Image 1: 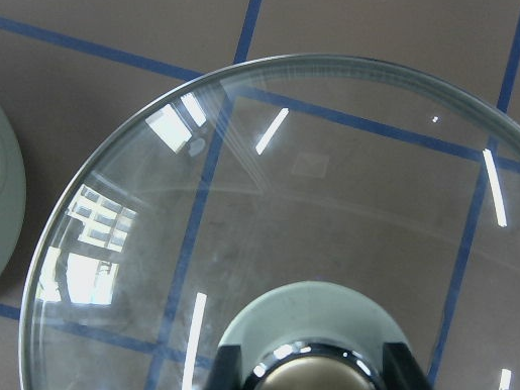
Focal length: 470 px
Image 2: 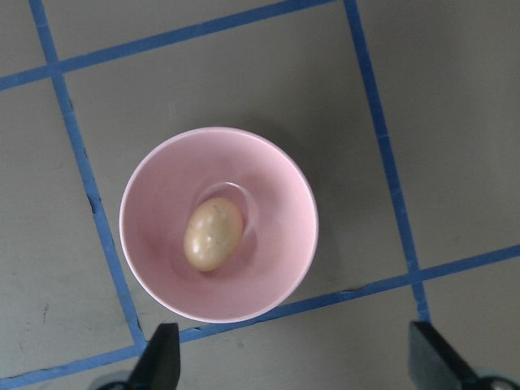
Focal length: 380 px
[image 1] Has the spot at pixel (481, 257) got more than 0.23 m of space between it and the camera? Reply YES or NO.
YES
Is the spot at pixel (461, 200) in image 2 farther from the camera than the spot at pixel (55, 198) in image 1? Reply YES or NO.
NO
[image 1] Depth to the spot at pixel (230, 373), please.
0.133 m
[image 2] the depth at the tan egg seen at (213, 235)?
0.277 m
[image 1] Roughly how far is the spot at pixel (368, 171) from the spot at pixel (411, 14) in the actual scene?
0.146 m
